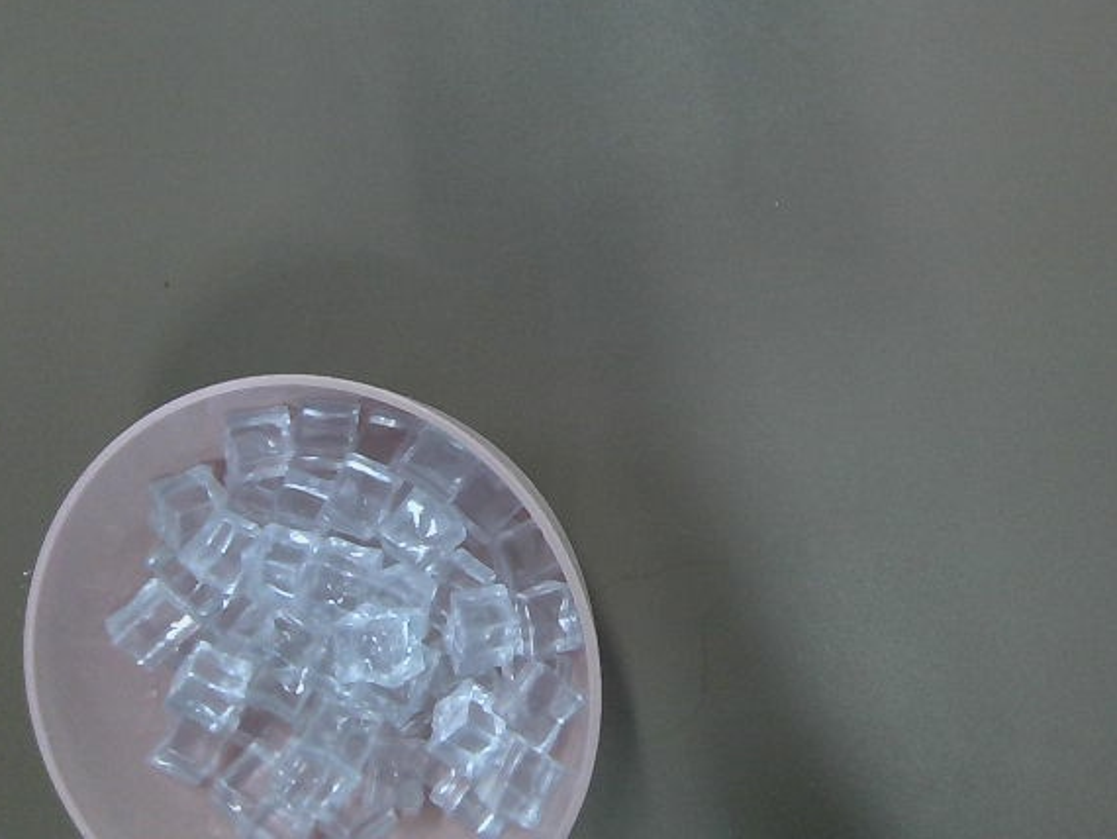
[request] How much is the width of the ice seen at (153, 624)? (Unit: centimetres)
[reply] Approximately 2.5 centimetres.
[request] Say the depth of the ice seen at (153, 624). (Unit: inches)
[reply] Approximately 13.4 inches.
